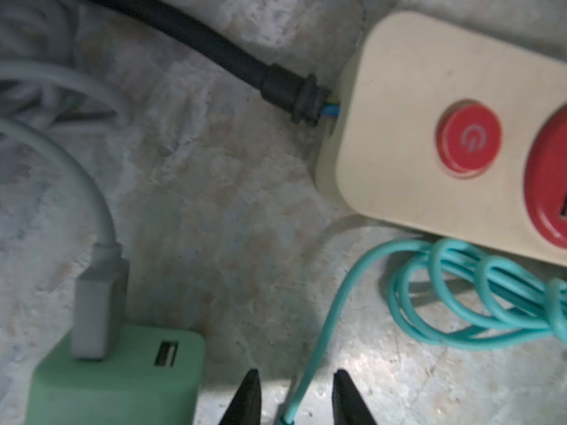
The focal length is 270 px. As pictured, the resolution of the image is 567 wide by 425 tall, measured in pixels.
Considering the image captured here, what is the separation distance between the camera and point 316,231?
0.329ft

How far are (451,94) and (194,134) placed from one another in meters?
0.078

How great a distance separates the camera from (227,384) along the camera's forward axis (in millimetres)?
105

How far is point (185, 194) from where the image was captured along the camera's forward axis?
0.098 m

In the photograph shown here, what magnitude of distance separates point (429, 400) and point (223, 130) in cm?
12.8

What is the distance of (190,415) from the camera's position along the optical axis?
76 millimetres

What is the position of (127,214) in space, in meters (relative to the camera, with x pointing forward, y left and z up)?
(0.098, 0.054, -0.001)

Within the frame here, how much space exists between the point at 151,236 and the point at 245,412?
0.202 ft

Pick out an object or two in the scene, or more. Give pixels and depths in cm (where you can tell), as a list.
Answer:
- teal cable [330,317]
- green charger [114,397]: 7.3 cm
- power strip [397,101]: 6.9 cm
- grey cable [96,312]

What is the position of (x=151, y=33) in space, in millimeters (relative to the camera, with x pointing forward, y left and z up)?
(93, 42, 54)

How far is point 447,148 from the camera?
69mm

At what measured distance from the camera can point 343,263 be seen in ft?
0.334

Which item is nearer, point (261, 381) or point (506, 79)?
point (506, 79)

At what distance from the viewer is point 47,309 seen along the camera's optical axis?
10.1cm

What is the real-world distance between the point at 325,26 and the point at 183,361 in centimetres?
10.9

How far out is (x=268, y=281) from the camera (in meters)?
0.102

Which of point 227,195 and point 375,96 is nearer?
point 375,96

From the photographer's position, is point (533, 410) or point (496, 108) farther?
point (533, 410)
